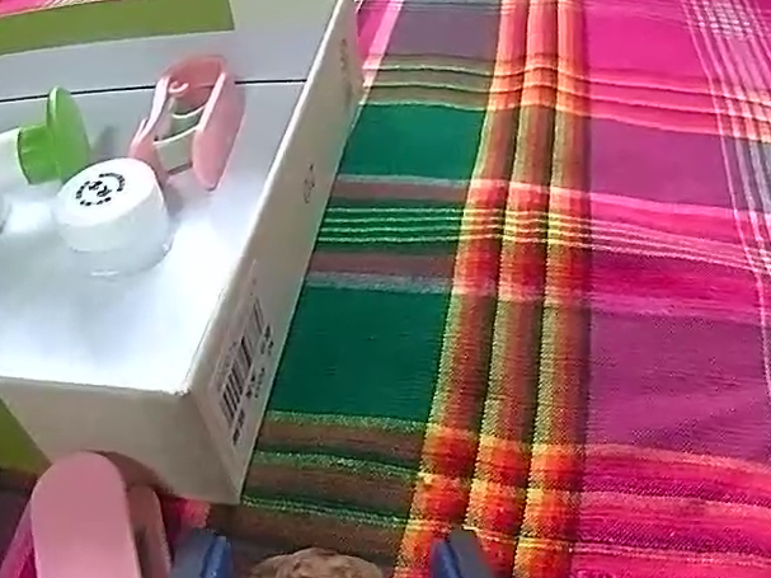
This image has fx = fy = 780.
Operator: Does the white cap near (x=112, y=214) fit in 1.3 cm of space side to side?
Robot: No.
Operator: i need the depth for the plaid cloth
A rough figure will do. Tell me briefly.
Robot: Looks like 16 cm.
